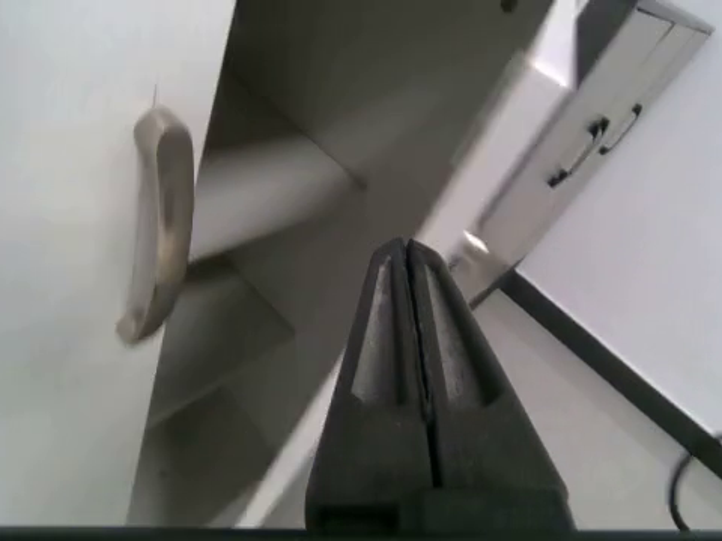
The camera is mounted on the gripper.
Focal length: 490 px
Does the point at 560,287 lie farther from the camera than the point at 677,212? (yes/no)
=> Yes
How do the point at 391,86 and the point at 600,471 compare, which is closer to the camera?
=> The point at 391,86
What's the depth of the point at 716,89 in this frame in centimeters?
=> Around 94.5 cm
